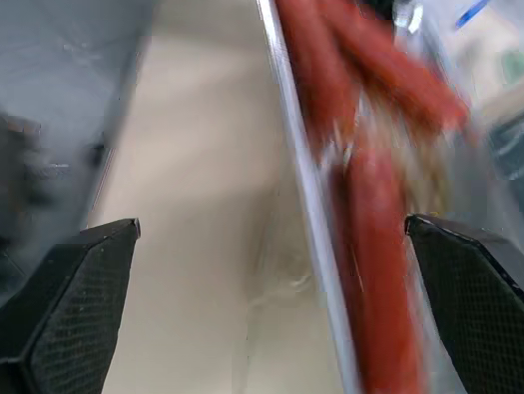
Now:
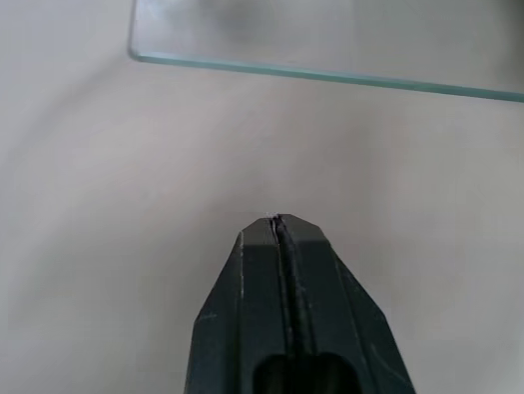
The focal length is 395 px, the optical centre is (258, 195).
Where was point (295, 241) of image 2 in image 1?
on the gripper
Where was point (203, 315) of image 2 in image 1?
on the gripper
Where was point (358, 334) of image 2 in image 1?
on the gripper
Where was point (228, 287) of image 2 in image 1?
on the gripper
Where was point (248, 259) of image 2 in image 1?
on the gripper
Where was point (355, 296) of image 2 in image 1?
on the gripper
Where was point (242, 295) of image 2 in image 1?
on the gripper
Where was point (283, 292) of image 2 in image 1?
on the gripper
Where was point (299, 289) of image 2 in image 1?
on the gripper
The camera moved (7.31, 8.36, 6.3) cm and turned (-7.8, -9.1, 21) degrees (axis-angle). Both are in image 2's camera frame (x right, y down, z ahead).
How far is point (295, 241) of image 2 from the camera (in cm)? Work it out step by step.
Same point in image 1: it moves with the camera, so can't triangulate
Depth by eye ≈ 7.6 cm
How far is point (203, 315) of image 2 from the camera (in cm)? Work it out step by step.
Same point in image 1: it moves with the camera, so can't triangulate
Depth by eye ≈ 6.6 cm
